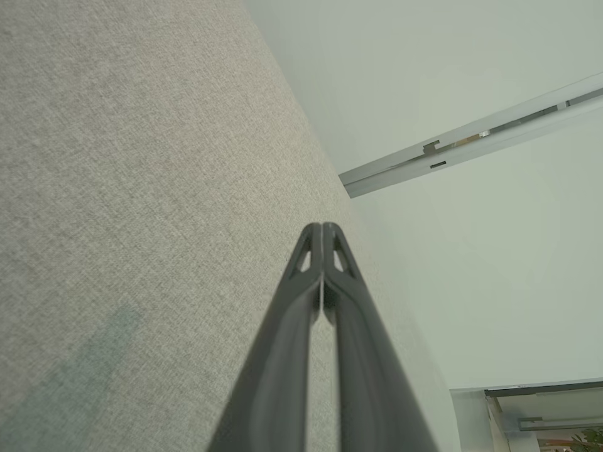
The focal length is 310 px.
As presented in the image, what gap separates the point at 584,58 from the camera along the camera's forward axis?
49.6 centimetres

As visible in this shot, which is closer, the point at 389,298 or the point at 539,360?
the point at 389,298

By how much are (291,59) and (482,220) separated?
0.590 metres

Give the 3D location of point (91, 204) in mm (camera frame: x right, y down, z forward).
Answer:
(-98, -10, 144)

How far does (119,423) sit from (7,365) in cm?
5.1

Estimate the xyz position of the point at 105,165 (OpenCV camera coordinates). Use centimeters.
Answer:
(-9.8, -3.1, 15.3)

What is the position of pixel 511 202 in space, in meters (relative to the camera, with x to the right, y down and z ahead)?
(0.499, -0.056, 0.692)

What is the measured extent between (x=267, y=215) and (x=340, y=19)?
0.501 m

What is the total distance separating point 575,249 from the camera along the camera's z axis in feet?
2.365

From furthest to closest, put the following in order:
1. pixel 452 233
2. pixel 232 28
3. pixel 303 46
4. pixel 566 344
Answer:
pixel 566 344 > pixel 452 233 > pixel 303 46 > pixel 232 28

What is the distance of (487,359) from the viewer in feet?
3.383

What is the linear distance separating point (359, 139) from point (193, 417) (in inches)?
25.12

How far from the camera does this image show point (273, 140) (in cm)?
29.8

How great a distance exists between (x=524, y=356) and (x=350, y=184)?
33.65 inches

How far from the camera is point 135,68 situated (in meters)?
0.183

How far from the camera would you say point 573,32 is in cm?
47.9

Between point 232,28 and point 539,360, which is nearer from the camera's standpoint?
point 232,28

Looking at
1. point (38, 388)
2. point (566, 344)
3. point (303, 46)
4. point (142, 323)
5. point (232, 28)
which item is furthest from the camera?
point (566, 344)

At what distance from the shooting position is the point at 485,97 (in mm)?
575

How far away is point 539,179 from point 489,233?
17.1 centimetres

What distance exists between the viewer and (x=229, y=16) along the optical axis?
1.004 feet

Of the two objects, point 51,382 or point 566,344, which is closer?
point 51,382

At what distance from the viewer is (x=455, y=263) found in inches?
32.65
